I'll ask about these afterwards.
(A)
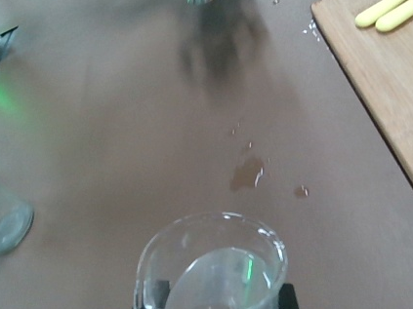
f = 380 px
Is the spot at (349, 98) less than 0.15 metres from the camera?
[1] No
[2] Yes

1

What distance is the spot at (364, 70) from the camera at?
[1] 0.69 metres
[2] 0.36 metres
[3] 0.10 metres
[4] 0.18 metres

2

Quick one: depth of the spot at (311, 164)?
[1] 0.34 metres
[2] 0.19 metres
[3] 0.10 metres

1

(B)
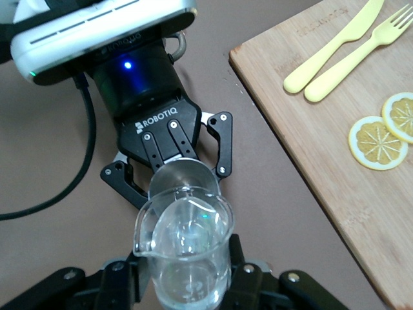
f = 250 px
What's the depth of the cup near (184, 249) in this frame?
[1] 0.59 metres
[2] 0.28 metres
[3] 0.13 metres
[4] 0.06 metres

3

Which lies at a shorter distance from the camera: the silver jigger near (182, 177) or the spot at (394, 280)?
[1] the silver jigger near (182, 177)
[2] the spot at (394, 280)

1

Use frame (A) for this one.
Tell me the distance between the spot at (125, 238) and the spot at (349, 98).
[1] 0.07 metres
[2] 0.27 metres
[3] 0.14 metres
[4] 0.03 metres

2

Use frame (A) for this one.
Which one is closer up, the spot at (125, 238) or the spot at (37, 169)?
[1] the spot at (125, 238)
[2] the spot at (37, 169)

1

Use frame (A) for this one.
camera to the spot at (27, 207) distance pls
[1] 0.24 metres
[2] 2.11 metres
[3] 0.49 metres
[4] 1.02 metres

3

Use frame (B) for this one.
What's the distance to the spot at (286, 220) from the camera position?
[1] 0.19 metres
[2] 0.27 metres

2

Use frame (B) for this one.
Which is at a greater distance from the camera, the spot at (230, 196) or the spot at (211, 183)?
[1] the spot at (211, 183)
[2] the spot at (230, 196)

2

